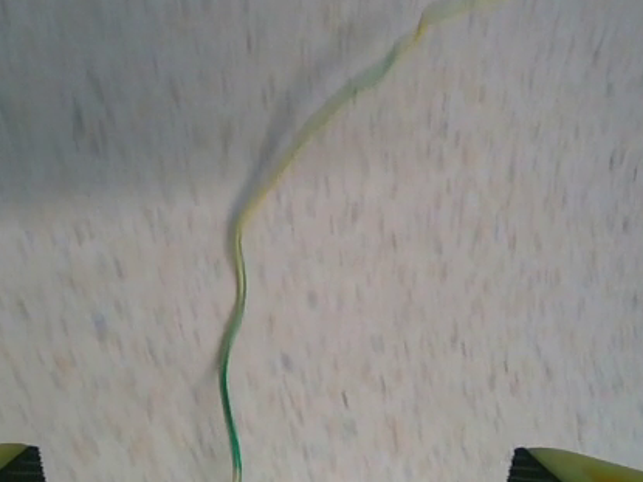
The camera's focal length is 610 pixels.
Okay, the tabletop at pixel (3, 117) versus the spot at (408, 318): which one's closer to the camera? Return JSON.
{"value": "tabletop at pixel (3, 117)"}

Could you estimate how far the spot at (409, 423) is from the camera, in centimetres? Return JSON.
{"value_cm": 25.1}

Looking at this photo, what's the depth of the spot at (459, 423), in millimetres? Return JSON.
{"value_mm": 261}

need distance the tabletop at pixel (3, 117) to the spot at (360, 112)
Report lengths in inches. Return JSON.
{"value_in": 5.4}

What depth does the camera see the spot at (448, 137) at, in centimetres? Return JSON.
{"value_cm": 27.3}

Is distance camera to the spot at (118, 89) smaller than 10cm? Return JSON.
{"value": false}

